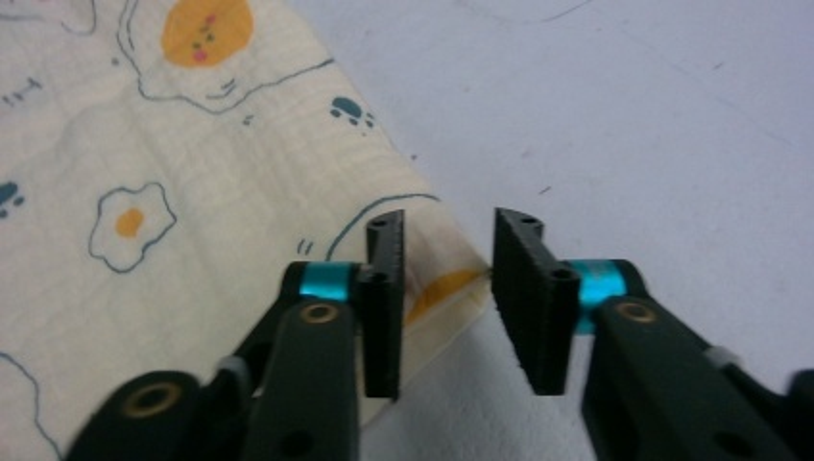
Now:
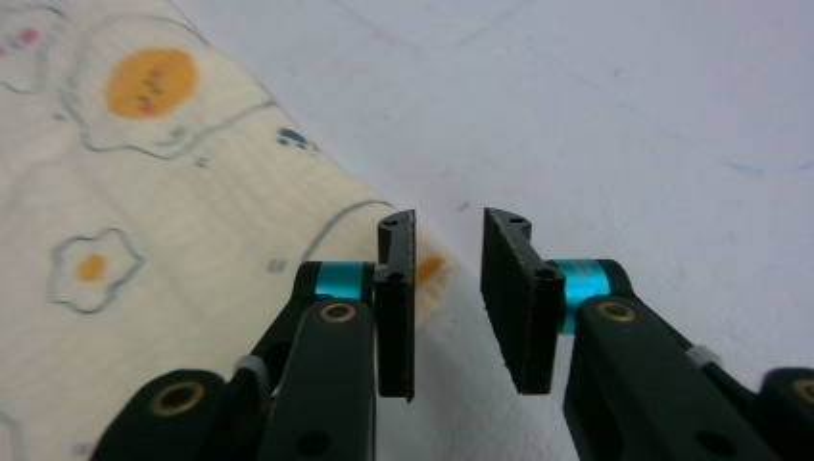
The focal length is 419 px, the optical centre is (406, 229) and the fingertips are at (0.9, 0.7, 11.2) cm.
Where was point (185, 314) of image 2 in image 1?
[208, 286]
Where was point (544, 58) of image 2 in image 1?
[636, 43]
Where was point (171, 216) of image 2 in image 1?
[211, 175]
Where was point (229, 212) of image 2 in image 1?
[267, 178]
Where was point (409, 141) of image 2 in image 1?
[476, 121]
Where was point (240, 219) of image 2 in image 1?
[277, 188]
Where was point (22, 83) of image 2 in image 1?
[77, 23]
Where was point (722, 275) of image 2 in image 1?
out of view
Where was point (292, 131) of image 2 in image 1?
[349, 100]
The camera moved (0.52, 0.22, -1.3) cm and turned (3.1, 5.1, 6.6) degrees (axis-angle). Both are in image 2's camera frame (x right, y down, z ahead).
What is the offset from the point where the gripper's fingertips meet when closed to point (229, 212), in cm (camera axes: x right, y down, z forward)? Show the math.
In image 1: (267, 178)
Lens distortion: small
Corrected for the turn = (267, 178) rotated by (-3.1, -5.1, -6.6) degrees = (221, 218)
Shift in x = 221 - 229 = -8 px, too small to triangulate
Estimated depth ≈ 14.7 cm
Right of the camera = (x - centre x) × depth / focal length = (229 - 406) × 14.7 / 419 = -6.2 cm
Down from the camera = (y - centre y) × depth / focal length = (212 - 229) × 14.7 / 419 = -0.6 cm
Offset = (right, down, depth) - fingertips = (-6.2, -0.6, 14.7) - (0.9, 0.7, 11.2) = (-7.1, -1.3, 3.5) cm
Is that point where the fingertips would close? no
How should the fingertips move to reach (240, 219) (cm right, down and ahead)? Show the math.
In image 1: (277, 188)
Lens distortion: small
Corrected for the turn = (277, 188) rotated by (-3.1, -5.1, -6.6) degrees = (233, 228)
Shift in y = 228 - 219 = 9 px, too small to triangulate
Estimated depth ≈ 14.5 cm
Right of the camera = (x - centre x) × depth / focal length = (240 - 406) × 14.5 / 419 = -5.7 cm
Down from the camera = (y - centre y) × depth / focal length = (219 - 229) × 14.5 / 419 = -0.3 cm
Offset = (right, down, depth) - fingertips = (-5.7, -0.3, 14.5) - (0.9, 0.7, 11.2) = (-6.6, -1.0, 3.3) cm
Is that point where the fingertips would close? no
